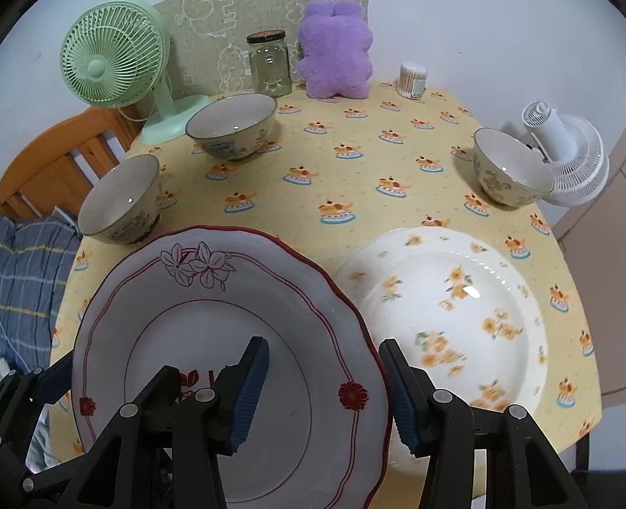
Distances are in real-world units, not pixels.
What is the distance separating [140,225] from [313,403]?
10.08 inches

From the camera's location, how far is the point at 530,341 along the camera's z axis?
162 millimetres

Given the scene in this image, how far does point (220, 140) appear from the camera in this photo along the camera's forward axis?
0.912ft

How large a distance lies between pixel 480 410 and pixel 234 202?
30.6 cm

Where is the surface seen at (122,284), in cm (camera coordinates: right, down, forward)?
(-10.4, 1.4, 11.7)

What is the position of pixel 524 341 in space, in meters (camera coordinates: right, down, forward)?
(0.182, 0.071, 0.166)

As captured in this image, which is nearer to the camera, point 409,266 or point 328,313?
point 328,313

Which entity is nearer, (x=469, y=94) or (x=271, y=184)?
(x=271, y=184)

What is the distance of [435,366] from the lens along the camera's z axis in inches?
7.23

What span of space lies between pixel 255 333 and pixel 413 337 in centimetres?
13.5

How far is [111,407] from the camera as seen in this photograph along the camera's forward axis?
0.102 m

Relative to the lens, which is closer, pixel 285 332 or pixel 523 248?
pixel 285 332

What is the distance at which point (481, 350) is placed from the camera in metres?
0.185

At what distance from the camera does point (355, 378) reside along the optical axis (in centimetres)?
9.3

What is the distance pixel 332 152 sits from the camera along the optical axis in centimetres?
34.8

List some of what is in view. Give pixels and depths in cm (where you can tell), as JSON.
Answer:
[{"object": "cotton swab tub", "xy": [412, 81], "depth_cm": 42.0}, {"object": "purple plush toy", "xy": [335, 55], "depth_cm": 37.2}, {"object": "glass jar", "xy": [268, 64]}, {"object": "green fan", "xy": [109, 67]}, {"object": "white fan", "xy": [565, 159]}]

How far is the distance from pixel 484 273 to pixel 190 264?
0.750 ft

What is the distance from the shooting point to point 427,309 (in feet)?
0.682
